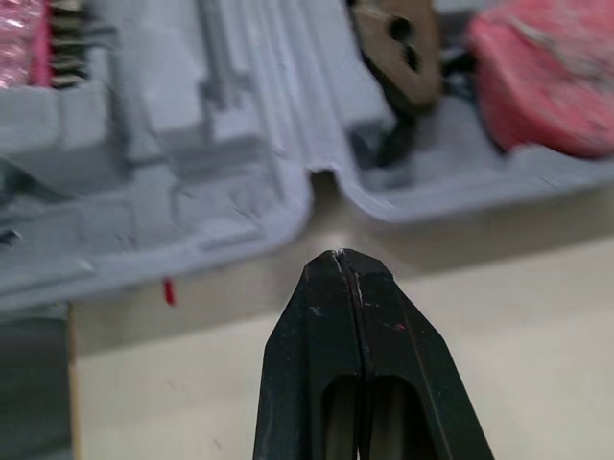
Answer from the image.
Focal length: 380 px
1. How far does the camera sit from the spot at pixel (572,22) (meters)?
0.116 meters
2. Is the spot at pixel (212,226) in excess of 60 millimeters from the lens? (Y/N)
Y
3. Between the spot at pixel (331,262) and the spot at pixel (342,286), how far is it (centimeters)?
1.3 centimeters
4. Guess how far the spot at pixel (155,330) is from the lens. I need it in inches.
4.2 inches
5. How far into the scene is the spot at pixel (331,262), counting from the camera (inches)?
3.5 inches
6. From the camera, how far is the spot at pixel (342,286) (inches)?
3.0 inches
